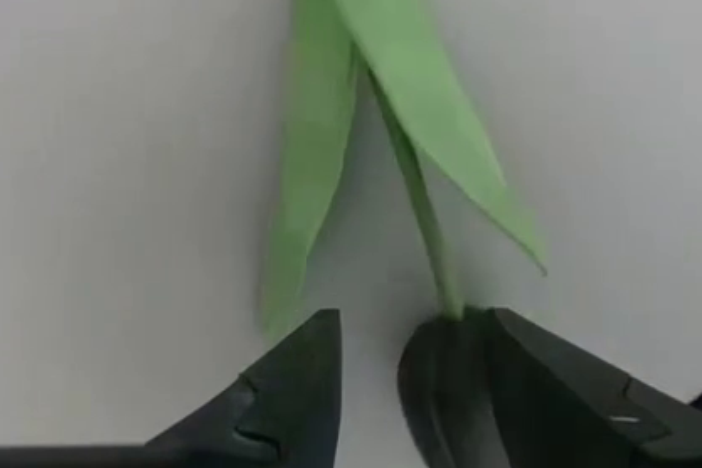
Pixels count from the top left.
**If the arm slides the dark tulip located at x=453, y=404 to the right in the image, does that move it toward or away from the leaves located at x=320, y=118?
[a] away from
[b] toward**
a

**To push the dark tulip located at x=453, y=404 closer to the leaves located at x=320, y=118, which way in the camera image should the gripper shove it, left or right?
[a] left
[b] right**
a

